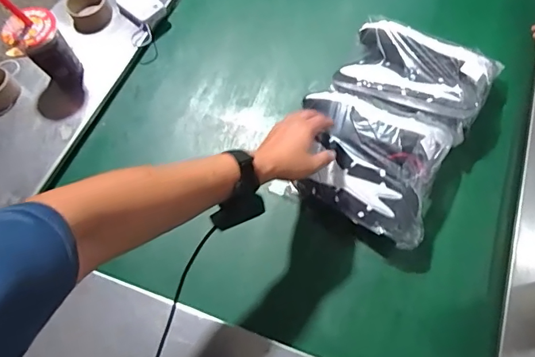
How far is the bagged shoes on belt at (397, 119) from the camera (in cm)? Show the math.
Opposite edges: (441, 39), (353, 223)
Actual size ~ 37.1 cm
Apparent size = sqrt((441 - 353)**2 + (223 - 39)**2) = 204 px
Focal length ~ 430 px
Depth = focal length * actual size / apparent size = 430 * 37.1 / 204 = 78.2 cm
